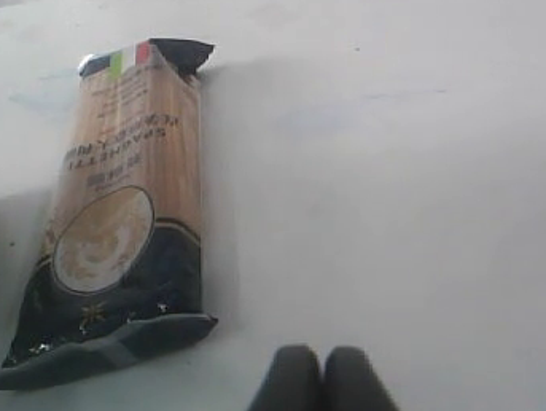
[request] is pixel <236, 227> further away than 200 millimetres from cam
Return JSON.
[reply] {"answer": true}
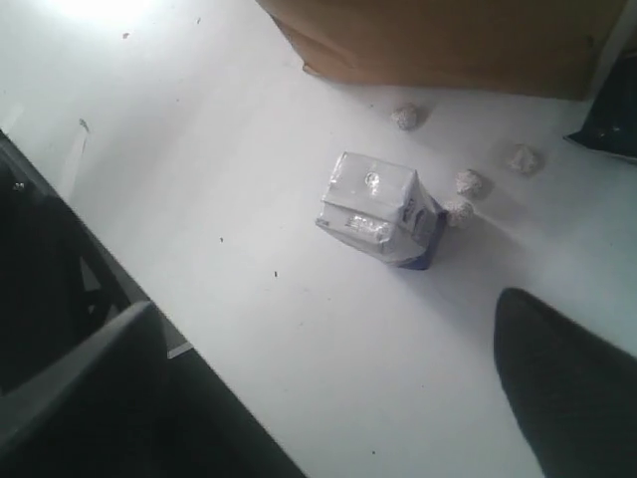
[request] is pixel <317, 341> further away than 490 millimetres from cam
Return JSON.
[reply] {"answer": false}
